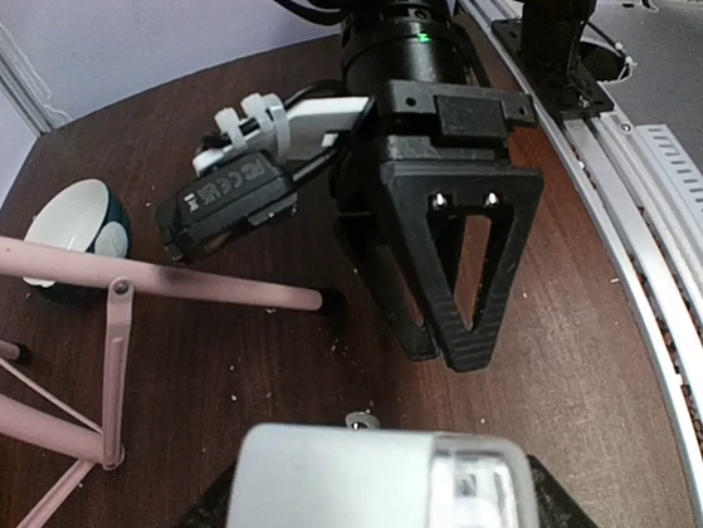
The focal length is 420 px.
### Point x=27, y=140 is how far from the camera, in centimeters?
56.5 cm from the camera.

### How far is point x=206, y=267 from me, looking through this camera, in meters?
0.330 m, roughly.

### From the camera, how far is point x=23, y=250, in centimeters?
It's about 12.1 cm away.

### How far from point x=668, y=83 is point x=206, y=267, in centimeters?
They're about 50.8 cm apart.

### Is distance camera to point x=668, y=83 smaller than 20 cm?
no

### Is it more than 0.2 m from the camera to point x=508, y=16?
yes

